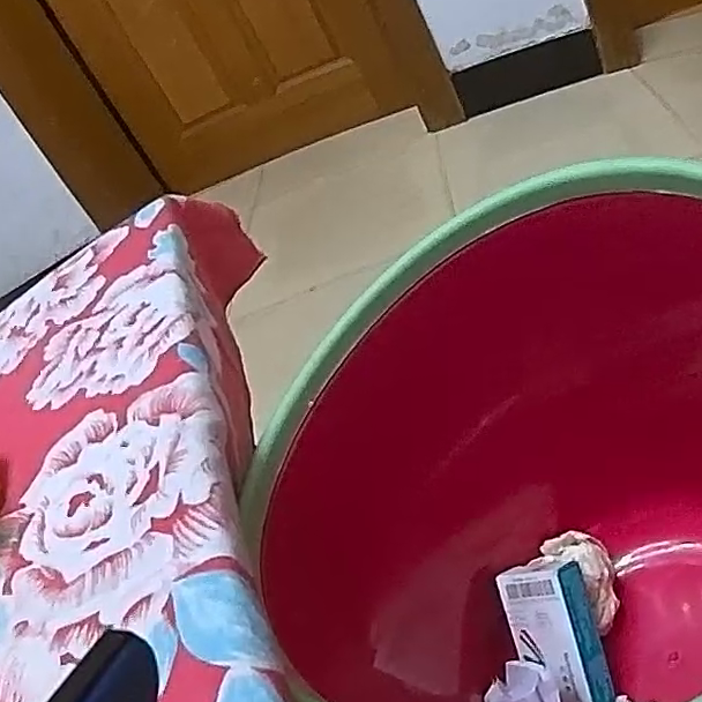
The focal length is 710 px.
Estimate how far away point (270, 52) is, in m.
1.61
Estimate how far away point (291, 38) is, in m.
1.59
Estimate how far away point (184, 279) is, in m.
0.33
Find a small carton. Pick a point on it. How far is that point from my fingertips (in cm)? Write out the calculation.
Where the fingertips would meet: at (450, 630), depth ≈ 12.9 cm
Small carton: at (543, 598), depth ≈ 37.7 cm
Ahead = object depth - fingertip depth = 37.7 - 12.9 = 24.8 cm
Right of the fingertips ≈ 5.2 cm
Down from the fingertips ≈ 5.3 cm
Straight-line distance = sqrt(ahead^2 + right^2 + down^2) = sqrt(24.8^2 + 5.2^2 + 5.3^2) = 25.9 cm
